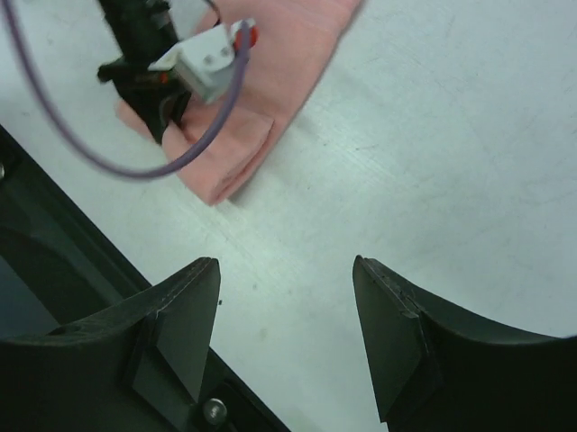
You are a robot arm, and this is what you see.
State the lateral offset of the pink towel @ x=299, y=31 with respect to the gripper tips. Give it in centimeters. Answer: Right by 1.8 centimeters
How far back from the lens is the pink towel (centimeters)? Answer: 40.8 centimeters
